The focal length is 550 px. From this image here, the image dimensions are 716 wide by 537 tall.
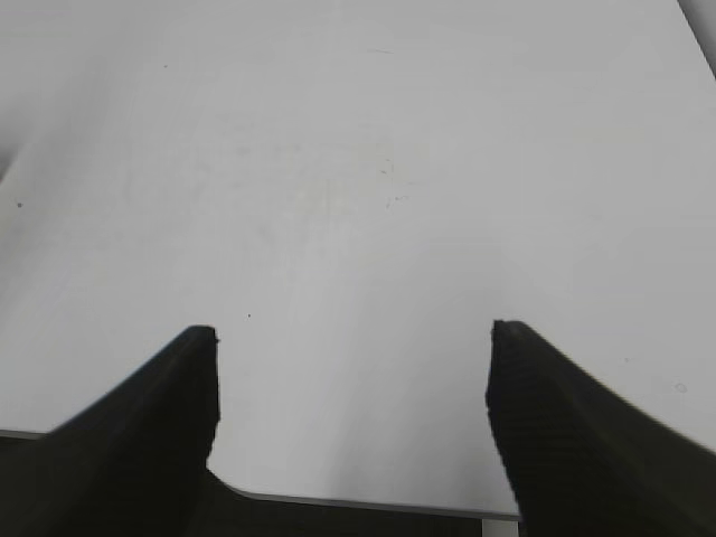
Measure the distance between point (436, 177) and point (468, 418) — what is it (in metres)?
0.207

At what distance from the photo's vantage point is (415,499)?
315 millimetres

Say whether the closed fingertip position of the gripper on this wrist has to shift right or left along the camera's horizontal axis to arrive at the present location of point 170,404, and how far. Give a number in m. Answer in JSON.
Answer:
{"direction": "left", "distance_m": 0.031}

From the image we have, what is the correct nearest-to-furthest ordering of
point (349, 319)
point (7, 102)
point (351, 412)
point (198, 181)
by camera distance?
point (351, 412) < point (349, 319) < point (198, 181) < point (7, 102)

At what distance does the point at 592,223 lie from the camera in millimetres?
431

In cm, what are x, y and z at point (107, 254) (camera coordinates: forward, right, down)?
(42.3, -19.3, 0.5)

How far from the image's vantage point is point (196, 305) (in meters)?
0.394

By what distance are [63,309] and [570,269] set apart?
14.45 inches

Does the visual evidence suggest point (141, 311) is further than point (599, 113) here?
No

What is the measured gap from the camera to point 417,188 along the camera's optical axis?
1.503 feet

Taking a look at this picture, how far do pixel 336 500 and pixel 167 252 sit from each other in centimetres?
22.2

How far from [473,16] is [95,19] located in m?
0.419

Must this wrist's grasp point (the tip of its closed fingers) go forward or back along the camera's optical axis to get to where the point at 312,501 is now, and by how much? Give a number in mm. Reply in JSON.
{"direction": "forward", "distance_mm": 194}

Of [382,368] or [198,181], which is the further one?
[198,181]

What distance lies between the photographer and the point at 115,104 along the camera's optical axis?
1.736ft

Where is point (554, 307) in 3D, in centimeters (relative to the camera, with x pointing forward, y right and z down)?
(38.7, 13.6, 4.1)

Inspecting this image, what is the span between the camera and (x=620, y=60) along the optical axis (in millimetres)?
551

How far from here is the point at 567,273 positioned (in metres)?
0.404

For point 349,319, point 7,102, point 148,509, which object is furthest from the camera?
point 7,102

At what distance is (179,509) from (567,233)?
1.259ft

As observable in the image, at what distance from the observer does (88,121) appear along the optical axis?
516mm

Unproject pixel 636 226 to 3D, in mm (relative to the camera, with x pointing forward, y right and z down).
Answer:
(428, 213, -17)

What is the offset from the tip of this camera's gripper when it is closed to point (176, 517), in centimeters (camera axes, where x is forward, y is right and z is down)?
(-2.5, -3.1, 2.2)

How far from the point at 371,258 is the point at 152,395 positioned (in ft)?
1.083

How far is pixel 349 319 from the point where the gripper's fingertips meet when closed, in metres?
0.265

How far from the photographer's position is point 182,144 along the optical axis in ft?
1.623

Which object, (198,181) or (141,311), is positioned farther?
(198,181)
